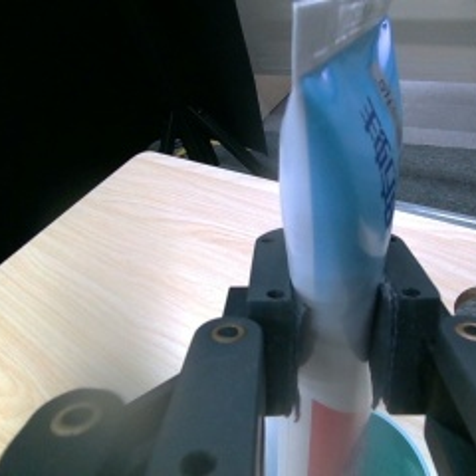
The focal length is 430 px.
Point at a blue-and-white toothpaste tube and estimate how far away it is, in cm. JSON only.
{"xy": [342, 125], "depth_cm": 6.4}
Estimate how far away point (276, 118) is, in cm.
203.1
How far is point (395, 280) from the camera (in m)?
0.081
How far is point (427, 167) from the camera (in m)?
1.483
